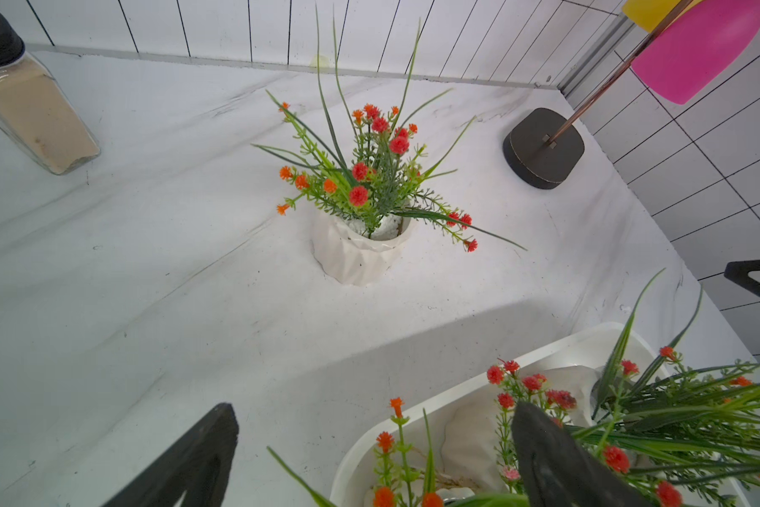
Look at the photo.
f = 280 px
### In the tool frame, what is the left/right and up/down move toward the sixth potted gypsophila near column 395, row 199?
Shift 1.7 cm right and 3.5 cm up.

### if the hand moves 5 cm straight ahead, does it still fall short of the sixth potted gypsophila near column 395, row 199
Yes

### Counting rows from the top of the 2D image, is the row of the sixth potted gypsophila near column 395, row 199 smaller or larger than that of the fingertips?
The row number is smaller for the sixth potted gypsophila near column 395, row 199.

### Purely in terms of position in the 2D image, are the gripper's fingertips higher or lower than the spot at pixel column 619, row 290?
The gripper's fingertips are lower in the 2D image.

